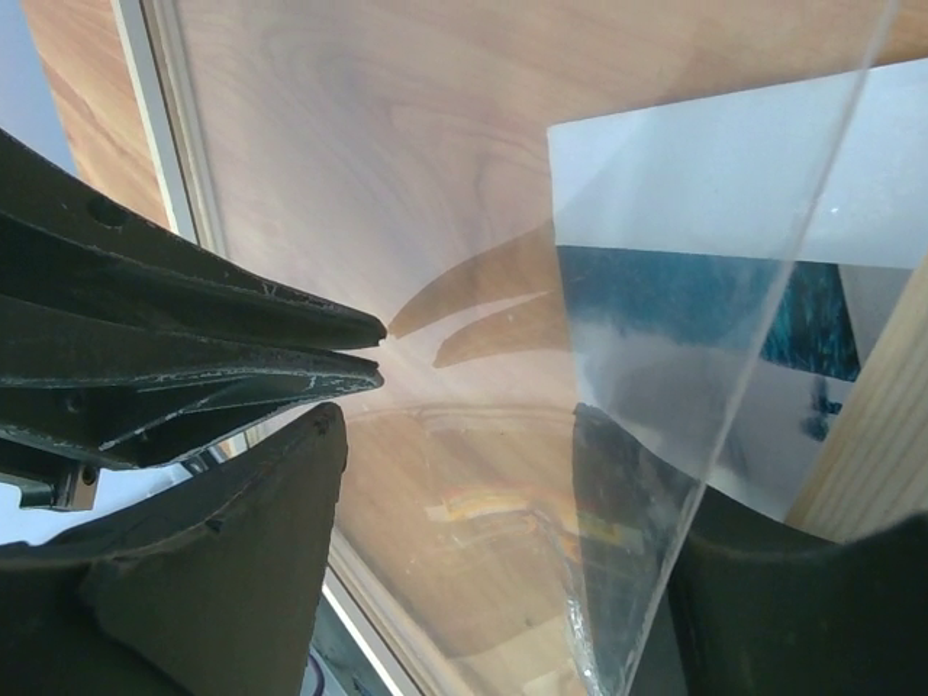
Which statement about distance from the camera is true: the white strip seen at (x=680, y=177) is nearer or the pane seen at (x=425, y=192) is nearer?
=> the white strip is nearer
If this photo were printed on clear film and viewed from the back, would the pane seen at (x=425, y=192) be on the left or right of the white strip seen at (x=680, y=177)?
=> right
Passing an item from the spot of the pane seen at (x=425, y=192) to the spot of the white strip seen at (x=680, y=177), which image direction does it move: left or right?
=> right
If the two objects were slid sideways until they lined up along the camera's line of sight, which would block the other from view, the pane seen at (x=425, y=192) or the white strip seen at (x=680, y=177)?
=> the white strip
